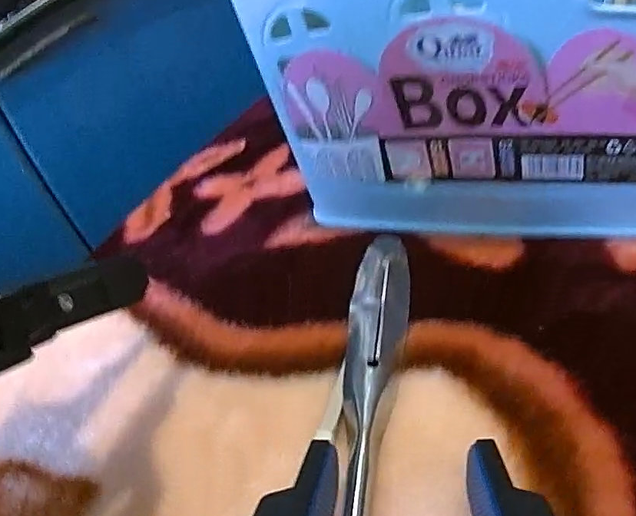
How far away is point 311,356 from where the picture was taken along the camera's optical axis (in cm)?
17.6

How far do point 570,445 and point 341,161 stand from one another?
6.29 inches

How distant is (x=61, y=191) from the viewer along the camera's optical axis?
62.1 cm

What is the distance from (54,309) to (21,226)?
1.968 feet

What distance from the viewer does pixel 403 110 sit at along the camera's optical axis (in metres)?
0.186

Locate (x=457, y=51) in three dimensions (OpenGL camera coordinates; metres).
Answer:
(0.048, 0.079, -0.158)

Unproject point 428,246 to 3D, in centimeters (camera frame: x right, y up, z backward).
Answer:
(5.0, 0.6, -21.1)

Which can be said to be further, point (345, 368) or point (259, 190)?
point (259, 190)

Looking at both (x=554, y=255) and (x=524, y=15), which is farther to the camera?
(x=554, y=255)

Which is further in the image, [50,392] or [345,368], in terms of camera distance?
[50,392]

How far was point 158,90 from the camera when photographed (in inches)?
25.29

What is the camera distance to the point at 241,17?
19.3 cm

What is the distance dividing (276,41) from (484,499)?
0.191 m

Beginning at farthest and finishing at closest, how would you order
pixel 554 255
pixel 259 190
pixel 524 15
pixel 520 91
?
1. pixel 259 190
2. pixel 554 255
3. pixel 520 91
4. pixel 524 15

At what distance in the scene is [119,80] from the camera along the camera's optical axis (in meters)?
0.604

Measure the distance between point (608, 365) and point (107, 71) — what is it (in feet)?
2.233

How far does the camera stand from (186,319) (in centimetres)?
22.0

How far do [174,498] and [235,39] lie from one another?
0.676 m

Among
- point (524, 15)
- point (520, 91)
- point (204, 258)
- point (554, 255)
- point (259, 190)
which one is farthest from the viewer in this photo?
point (259, 190)

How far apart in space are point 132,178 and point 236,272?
0.519 m

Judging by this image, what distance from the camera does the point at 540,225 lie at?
196 millimetres

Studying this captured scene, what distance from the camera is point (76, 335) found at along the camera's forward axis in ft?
0.810

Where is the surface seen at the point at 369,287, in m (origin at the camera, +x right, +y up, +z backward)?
(0.020, -0.012, -0.186)
